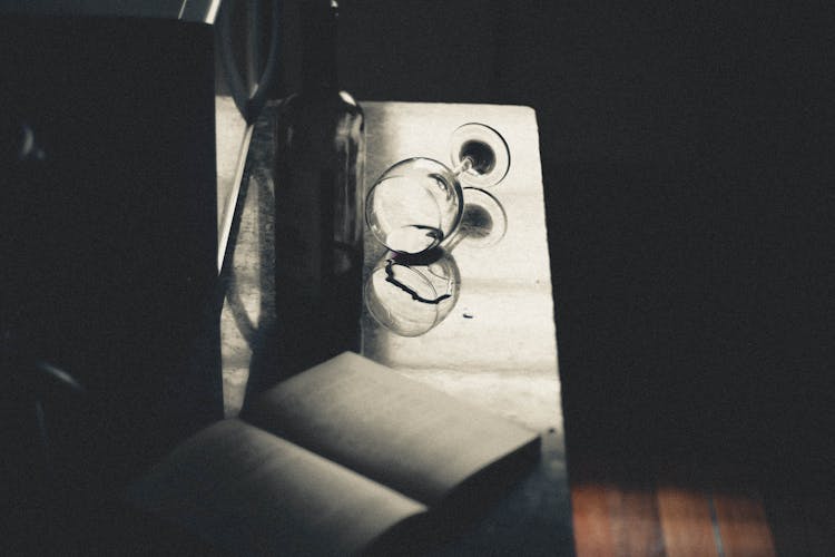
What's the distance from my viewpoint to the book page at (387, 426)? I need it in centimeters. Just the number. 94
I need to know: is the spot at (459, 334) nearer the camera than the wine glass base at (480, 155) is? yes
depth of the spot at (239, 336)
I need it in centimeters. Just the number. 107
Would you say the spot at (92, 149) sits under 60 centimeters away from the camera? no
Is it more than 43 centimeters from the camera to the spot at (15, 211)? yes
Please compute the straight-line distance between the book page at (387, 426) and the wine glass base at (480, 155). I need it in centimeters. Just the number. 47
